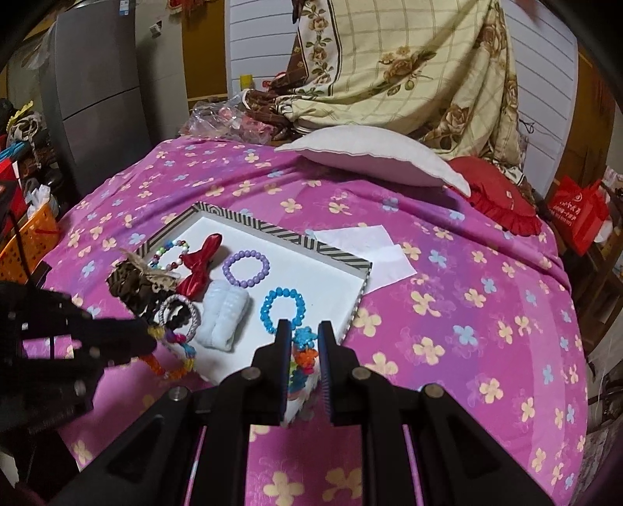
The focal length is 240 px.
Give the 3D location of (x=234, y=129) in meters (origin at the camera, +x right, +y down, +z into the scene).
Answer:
(-0.277, -0.575, 0.851)

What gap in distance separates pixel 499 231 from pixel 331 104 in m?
0.740

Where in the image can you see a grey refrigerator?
(97, 97)

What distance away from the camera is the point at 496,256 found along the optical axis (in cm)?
38.2

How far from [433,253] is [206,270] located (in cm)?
37.8

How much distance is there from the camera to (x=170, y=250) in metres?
0.370

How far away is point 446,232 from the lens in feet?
1.390

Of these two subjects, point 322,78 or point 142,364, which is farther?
point 322,78

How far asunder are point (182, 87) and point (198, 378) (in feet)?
5.533

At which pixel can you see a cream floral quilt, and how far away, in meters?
[409, 74], 0.593 meters

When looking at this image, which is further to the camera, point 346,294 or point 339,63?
point 339,63

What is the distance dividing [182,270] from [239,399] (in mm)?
323

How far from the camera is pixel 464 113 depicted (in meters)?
0.573

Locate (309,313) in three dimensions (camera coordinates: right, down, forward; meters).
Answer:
(0.011, 0.059, 0.295)

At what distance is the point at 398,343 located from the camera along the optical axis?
268 millimetres

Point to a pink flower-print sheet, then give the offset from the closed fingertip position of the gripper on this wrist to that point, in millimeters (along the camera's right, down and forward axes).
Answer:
[448, 311], offset (215, 30, 167)

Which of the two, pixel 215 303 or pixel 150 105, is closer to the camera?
pixel 215 303

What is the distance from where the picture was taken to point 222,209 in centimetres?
39.0

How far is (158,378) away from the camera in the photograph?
0.740 feet

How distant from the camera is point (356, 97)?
2.395ft

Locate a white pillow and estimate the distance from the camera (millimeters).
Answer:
[374, 156], 428 millimeters
